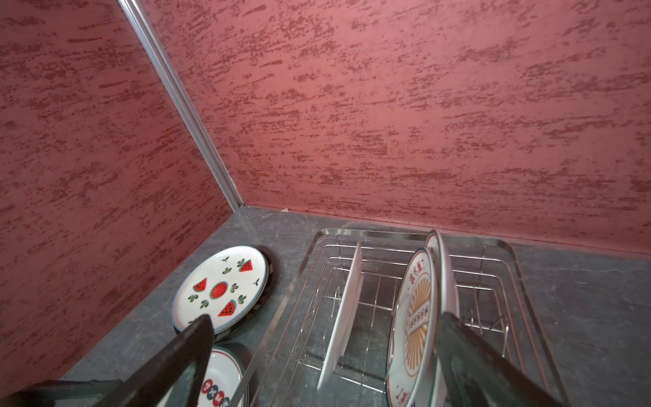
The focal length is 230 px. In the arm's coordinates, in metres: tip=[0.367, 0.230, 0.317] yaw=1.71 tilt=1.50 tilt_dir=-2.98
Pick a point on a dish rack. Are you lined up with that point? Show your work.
Dish rack: pixel (281, 376)
Spot straight below the gripper: below the image
Error right in the image ≈ -0.146 m
Error up in the image ≈ 0.119 m
Image right, in the arm's axes = (cos(yaw), sin(yaw)) = (cos(1.71), sin(1.71)) = (-0.139, 0.990)
Image up, in the arm's axes = (-sin(yaw), cos(yaw)) = (-0.990, -0.139)
Move = error right * image right + error up * image up = -0.146 * (-0.139, 0.990) + 0.119 * (-0.990, -0.139) = (-0.098, -0.161) m
Target = tip + move = (0.367, 0.230) + (-0.098, -0.161) = (0.269, 0.069) m
Distance to move = sqrt((-0.098)^2 + (-0.161)^2) = 0.188 m
Lined up (within 0.02 m)? 0.188 >= 0.02, so no
